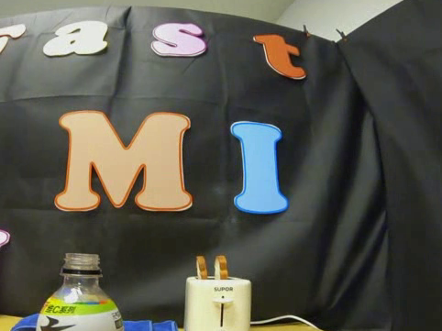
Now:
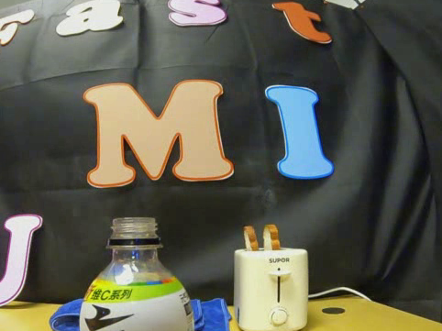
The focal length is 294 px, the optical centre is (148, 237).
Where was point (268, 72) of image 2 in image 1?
[236, 108]
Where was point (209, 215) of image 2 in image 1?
[166, 244]
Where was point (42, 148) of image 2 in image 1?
[15, 168]
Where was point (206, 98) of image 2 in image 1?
[174, 131]
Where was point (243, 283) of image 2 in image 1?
[191, 308]
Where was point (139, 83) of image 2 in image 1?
[113, 112]
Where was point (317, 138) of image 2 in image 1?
[275, 175]
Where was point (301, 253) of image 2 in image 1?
[245, 283]
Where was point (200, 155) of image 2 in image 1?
[161, 186]
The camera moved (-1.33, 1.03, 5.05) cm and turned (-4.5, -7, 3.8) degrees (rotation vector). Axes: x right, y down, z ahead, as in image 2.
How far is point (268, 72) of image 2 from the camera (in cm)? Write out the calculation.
In image 1: (236, 108)
Lens distortion: too large to triangulate
Depth ≈ 67.5 cm
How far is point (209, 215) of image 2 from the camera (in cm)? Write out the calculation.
In image 1: (166, 244)
Lens distortion: small
Without the rotation = (166, 244) rotated by (4.5, 7, -3.8) degrees = (202, 218)
Shift in x = 202 - 209 = -7 px, too small to triangulate
Depth ≈ 70.3 cm
